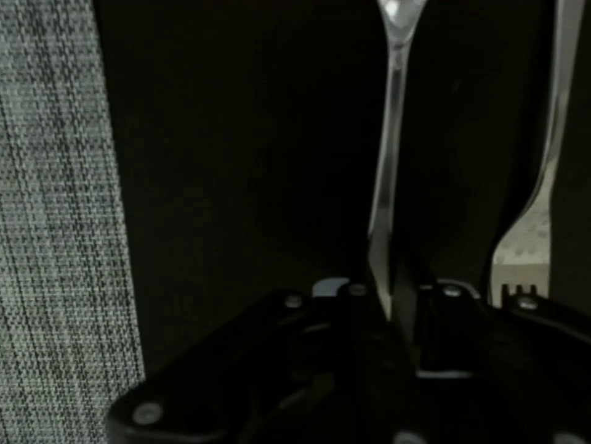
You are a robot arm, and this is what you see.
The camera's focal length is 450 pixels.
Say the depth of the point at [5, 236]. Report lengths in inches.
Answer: 6.8 in
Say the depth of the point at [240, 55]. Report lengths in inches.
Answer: 5.9 in
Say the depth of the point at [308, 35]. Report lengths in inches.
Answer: 5.8 in
